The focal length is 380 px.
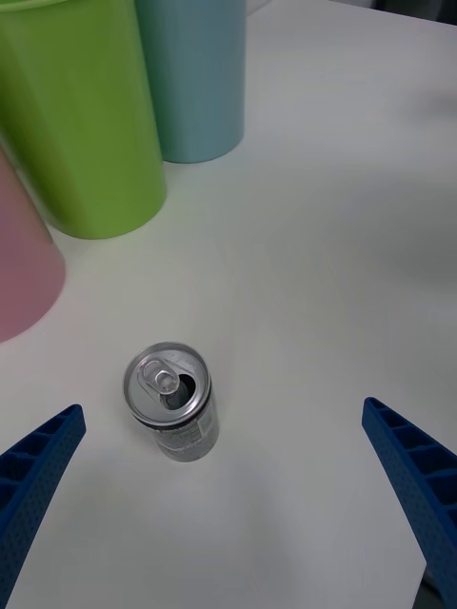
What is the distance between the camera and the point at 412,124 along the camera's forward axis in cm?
52.7

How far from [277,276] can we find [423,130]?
0.334 meters

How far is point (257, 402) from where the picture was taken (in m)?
0.314

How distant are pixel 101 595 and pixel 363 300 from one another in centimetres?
31.7

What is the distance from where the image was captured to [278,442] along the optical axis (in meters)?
0.295

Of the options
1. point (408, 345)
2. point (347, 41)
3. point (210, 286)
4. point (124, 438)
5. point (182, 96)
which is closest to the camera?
point (124, 438)

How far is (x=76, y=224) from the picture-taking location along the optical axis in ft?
1.338

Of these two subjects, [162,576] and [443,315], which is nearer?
[162,576]

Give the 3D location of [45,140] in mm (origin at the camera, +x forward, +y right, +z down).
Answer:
(321, -158, -144)

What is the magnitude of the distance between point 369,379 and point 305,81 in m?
0.515

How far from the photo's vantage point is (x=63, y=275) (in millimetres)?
394

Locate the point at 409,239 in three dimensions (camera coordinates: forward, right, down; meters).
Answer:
(0.406, 0.200, -0.074)

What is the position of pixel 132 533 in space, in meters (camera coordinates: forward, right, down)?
(0.265, -0.067, 0.162)

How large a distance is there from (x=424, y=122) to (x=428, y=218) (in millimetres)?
201

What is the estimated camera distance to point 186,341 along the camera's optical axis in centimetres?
35.0

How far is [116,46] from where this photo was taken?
0.292 m

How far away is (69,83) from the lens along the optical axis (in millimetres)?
287

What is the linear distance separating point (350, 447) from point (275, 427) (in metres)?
0.060

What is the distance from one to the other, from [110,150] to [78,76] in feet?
0.227

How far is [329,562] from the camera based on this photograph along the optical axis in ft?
0.817

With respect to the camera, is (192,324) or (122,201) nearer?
(192,324)

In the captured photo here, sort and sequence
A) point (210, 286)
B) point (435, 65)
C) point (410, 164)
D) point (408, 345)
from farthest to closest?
point (435, 65)
point (410, 164)
point (210, 286)
point (408, 345)

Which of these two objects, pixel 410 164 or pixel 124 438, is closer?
pixel 124 438
